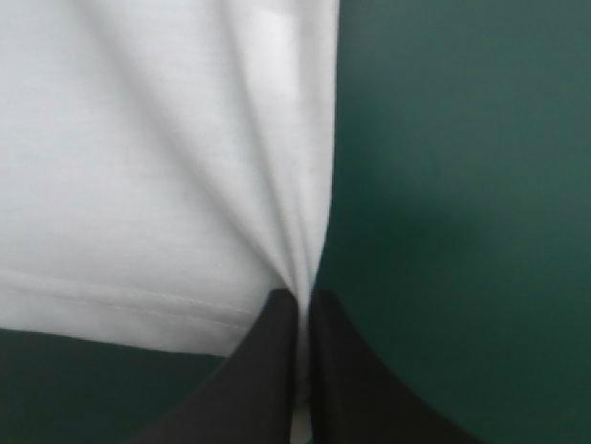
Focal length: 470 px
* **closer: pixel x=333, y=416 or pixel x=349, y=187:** Pixel x=333, y=416.
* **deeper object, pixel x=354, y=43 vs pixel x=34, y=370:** Pixel x=34, y=370.
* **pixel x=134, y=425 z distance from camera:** 188 mm.
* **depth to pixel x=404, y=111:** 157 mm.
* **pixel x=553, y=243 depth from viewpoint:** 162 mm.
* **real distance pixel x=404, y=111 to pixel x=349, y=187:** 31 mm.
